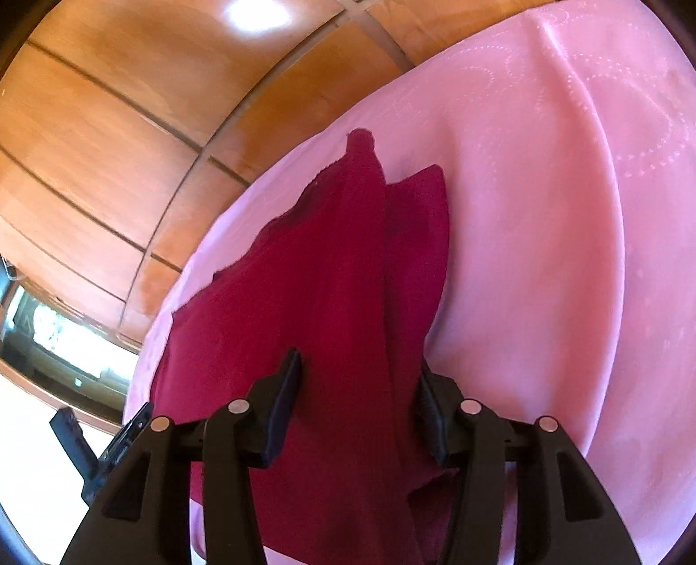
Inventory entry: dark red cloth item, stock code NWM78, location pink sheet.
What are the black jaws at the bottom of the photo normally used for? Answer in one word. Gripping
Work out how far the pink sheet near (x=550, y=213) is from the point at (x=438, y=256). Roughly 2.5 inches.
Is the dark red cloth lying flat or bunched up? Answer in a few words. Bunched up
Please tell me the depth of the point at (x=449, y=451) as seen from the camera. It's roughly 2.4 inches from the lens.
Distance, the point at (x=193, y=278) to the point at (x=158, y=258)? About 9.4 inches.
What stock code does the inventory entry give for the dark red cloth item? The stock code is NWM78.
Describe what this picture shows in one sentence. Black gripper jaws are at a bunched-up dark red cloth lying on a pink sheet, with a brown panelled surface behind.
Tell me how far into the scene the pink sheet near (x=550, y=213) sits, measured from the camera. 4.1 inches.
